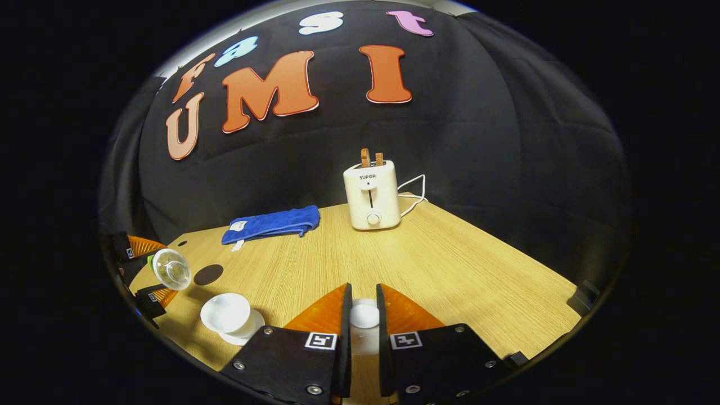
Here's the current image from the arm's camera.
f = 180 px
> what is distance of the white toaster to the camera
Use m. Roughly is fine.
0.40
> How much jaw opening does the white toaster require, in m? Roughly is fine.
0.12
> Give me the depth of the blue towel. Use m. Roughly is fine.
0.52
